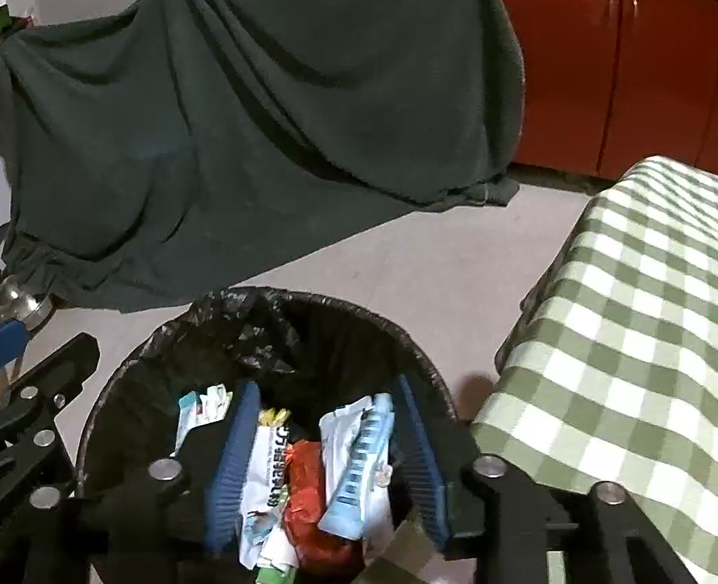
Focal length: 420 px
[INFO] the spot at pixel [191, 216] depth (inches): 47.9
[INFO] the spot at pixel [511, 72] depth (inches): 36.3
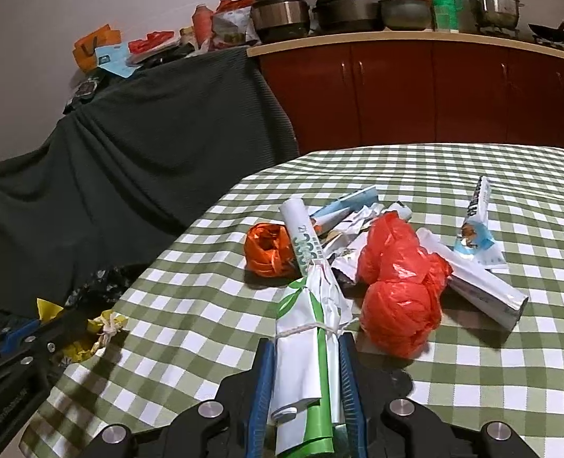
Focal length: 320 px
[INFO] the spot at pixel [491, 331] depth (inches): 6.3
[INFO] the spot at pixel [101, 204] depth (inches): 53.4
